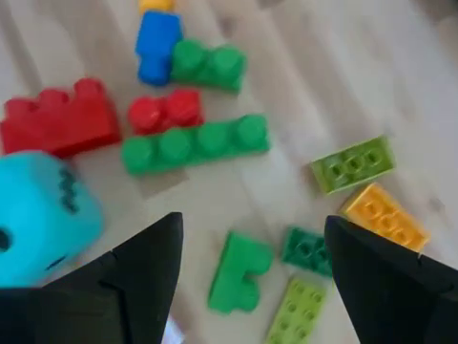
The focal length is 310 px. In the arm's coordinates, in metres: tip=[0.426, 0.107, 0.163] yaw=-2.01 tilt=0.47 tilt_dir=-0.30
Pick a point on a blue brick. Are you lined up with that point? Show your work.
Blue brick: at (160, 33)
Going straight down, the gripper lands at: (251, 215)
Offset right in the picture ≈ -0.077 m
Offset up in the picture ≈ 0.153 m
Picture right, in the arm's axes = (cos(yaw), sin(yaw)) = (cos(-2.01), sin(-2.01)) = (-0.425, -0.905)
Picture up, in the arm's axes = (-sin(yaw), cos(yaw)) = (0.905, -0.425)
Move = offset right · picture right + offset up · picture up = -0.077 · (-0.425, -0.905) + 0.153 · (0.905, -0.425) = (0.171, 0.005) m
New position = tip + move = (0.426, 0.107) + (0.171, 0.005) = (0.597, 0.112) m
Length of the move = √(0.171² + 0.005²) = 0.171 m
Lined up (within 0.02 m)? 0.171 ≥ 0.02, so no
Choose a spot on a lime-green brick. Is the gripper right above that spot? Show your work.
Lime-green brick: at (364, 161)
Going straight down, the gripper lands at: (251, 215)
Offset right in the picture ≈ 0.094 m
Offset up in the picture ≈ 0.045 m
Picture right, in the arm's axes = (cos(yaw), sin(yaw)) = (cos(-2.01), sin(-2.01)) = (-0.425, -0.905)
Picture up, in the arm's axes = (-sin(yaw), cos(yaw)) = (0.905, -0.425)
Move = offset right · picture right + offset up · picture up = 0.094 · (-0.425, -0.905) + 0.045 · (0.905, -0.425) = (0.001, -0.104) m
New position = tip + move = (0.426, 0.107) + (0.001, -0.104) = (0.427, 0.003) m
Length of the move = √(0.001² + (-0.104)²) = 0.104 m
Lined up (within 0.02 m)? 0.104 ≥ 0.02, so no
